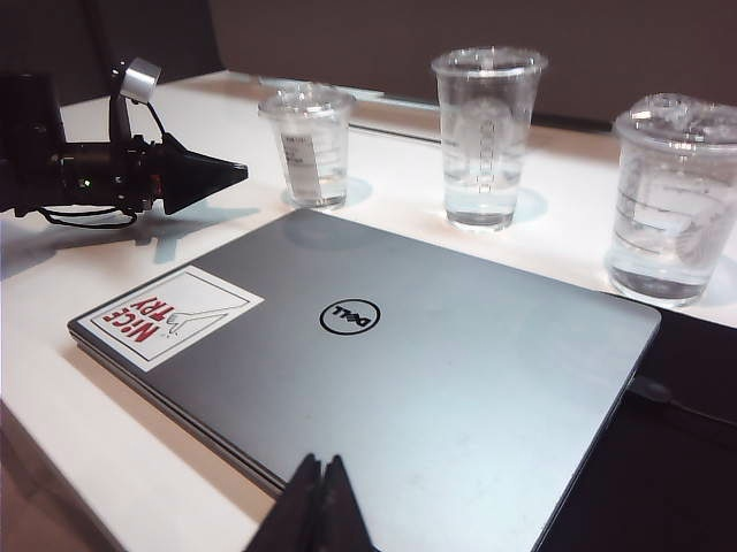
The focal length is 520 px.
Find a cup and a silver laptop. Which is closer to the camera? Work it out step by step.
Cup: pixel (487, 85), depth ≈ 40.8 cm
Silver laptop: pixel (462, 378), depth ≈ 28.7 cm
Depths: 28.7 < 40.8
Closer: silver laptop
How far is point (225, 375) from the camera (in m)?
0.30
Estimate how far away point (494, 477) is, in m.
0.23
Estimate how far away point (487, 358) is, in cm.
30.1
